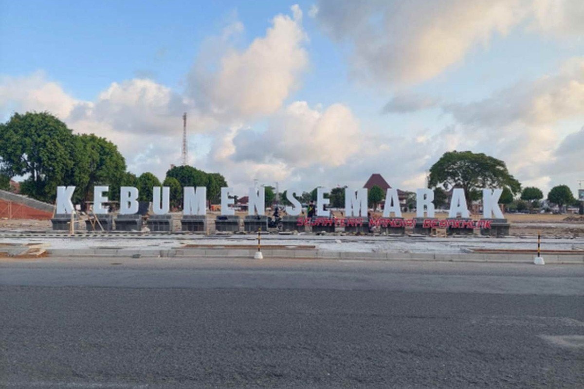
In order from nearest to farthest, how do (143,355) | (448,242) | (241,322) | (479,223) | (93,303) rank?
(143,355), (241,322), (93,303), (448,242), (479,223)

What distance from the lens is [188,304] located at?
28.5 feet

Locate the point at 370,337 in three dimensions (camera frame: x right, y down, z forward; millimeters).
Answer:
(1093, 1994, 6703)

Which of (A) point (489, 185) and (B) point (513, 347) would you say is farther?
(A) point (489, 185)

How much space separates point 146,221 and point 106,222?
2.50 metres

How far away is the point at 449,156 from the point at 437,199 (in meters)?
7.80

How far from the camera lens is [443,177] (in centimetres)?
6619

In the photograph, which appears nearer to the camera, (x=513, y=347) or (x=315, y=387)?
(x=315, y=387)

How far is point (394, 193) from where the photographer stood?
29.5m

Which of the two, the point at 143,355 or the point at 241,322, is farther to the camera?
the point at 241,322

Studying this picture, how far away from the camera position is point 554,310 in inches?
336

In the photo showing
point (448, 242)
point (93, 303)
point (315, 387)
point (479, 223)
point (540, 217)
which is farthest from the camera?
point (540, 217)

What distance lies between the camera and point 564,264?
16609 millimetres

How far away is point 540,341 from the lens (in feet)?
21.7

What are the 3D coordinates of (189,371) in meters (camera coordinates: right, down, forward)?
(-1.14, 1.97, 5.36)

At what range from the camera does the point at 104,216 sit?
3119 centimetres

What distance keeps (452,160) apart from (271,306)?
2403 inches

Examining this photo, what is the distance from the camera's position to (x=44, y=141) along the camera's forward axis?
54969mm

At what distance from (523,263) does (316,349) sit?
1318 cm

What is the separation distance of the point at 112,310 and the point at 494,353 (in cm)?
593

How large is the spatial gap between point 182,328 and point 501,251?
15507mm

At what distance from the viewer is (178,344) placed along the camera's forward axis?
6.27 meters

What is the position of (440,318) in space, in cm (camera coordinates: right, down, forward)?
(242, 202, 784)
